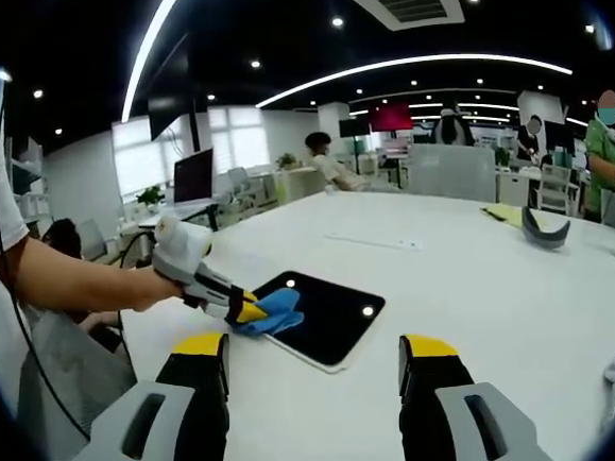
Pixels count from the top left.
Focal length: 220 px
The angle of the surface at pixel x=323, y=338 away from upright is 90°.
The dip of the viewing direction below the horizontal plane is 19°.
